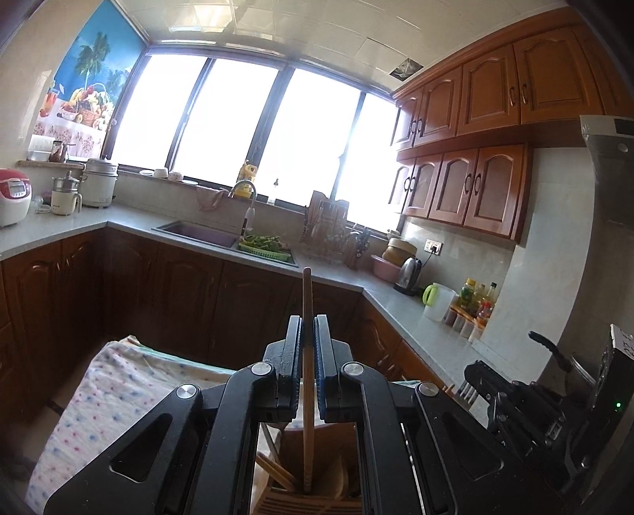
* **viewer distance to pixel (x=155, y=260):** 107cm.
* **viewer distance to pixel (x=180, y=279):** 112cm.
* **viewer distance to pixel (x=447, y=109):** 99cm.
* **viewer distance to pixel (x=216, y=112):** 160cm.
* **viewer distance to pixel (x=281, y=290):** 121cm.
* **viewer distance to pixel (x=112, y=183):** 118cm.
